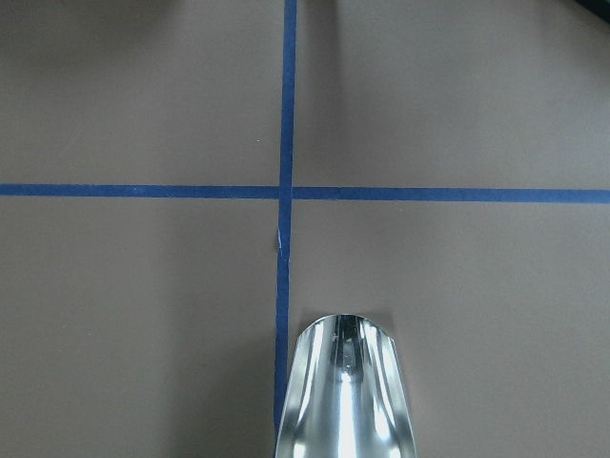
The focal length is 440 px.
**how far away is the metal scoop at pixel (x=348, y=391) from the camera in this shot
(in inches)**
Roughly 13 inches

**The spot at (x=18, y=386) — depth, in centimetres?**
Roughly 37 centimetres

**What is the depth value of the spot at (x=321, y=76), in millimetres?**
Roughly 352 millimetres

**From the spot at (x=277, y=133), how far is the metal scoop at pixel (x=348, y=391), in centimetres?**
Roughly 21 centimetres

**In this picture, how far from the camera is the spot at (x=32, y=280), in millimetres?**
Roughly 368 millimetres

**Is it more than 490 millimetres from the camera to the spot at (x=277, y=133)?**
No

